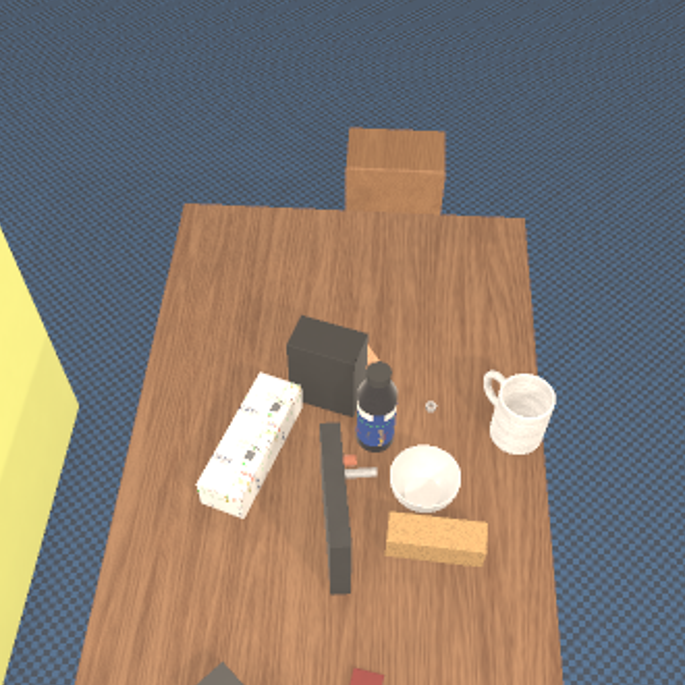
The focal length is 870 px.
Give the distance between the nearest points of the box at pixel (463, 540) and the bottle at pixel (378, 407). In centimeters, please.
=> 10.7 cm
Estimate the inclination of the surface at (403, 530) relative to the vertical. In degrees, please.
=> 89°
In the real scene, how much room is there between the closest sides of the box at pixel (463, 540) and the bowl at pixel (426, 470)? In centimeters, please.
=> 0.8 cm
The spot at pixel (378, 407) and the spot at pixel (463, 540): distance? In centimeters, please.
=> 18.6 cm
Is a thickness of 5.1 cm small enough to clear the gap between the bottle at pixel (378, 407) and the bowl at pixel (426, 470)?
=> no
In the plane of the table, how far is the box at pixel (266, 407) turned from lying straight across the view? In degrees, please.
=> 68°
